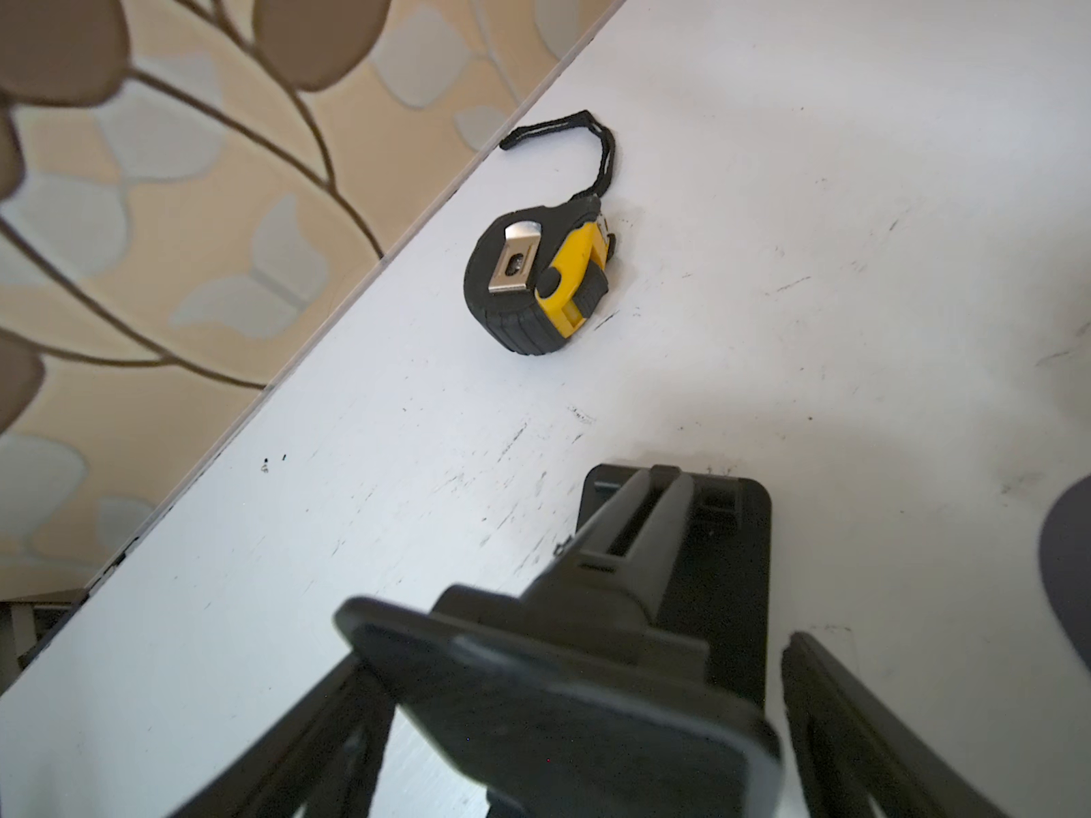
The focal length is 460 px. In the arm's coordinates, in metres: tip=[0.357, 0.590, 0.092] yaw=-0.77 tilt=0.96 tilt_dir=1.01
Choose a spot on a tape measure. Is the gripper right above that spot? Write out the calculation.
Tape measure: pixel (541, 283)
Spot straight below the gripper: (584, 657)
Gap right in the image ≈ -0.030 m
Gap up in the image ≈ 0.130 m
Image right, in the arm's axes = (cos(yaw), sin(yaw)) = (cos(-0.77), sin(-0.77)) = (0.718, -0.696)
Image up, in the arm's axes = (-sin(yaw), cos(yaw)) = (0.696, 0.718)
Move = gap right * image right + gap up * image up = -0.030 * (0.718, -0.696) + 0.130 * (0.696, 0.718) = (0.069, 0.114) m
New position = tip + move = (0.357, 0.590) + (0.069, 0.114) = (0.426, 0.704) m
Length of the move = sqrt(0.069^2 + 0.114^2) = 0.133 m
Lined up (within 0.02 m)? 0.133 >= 0.02, so no
